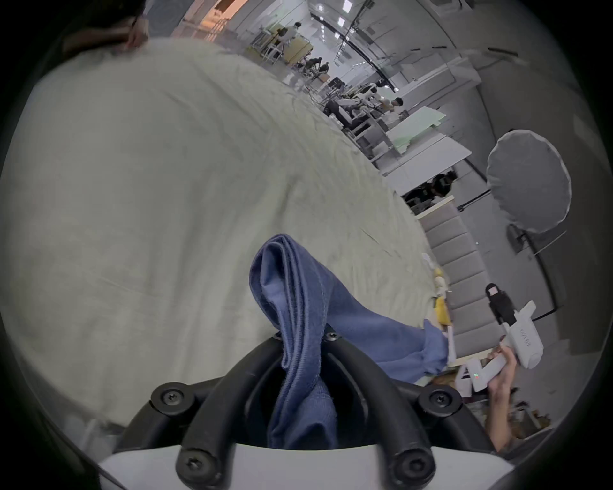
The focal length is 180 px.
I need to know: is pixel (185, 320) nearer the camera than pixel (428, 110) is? yes
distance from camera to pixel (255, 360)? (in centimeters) 6.9 centimeters
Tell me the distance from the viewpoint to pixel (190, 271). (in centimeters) 13.9 centimeters
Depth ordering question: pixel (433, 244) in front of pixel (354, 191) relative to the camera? no
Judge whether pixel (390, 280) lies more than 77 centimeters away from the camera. no
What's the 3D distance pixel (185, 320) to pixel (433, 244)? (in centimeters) 148.1 centimeters
